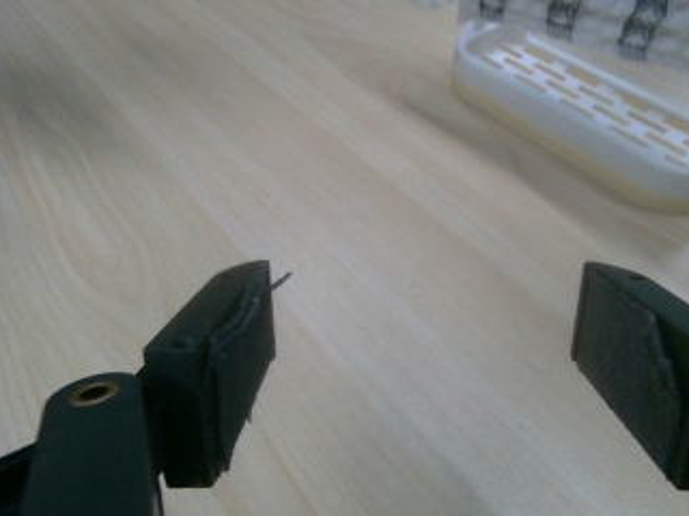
[INFO] true distance point (225, 239) to point (358, 162) (cm): 8
[INFO] true distance point (442, 29) to point (535, 54) (cm): 8
[INFO] true distance point (403, 41) to point (29, 188) (cm): 24
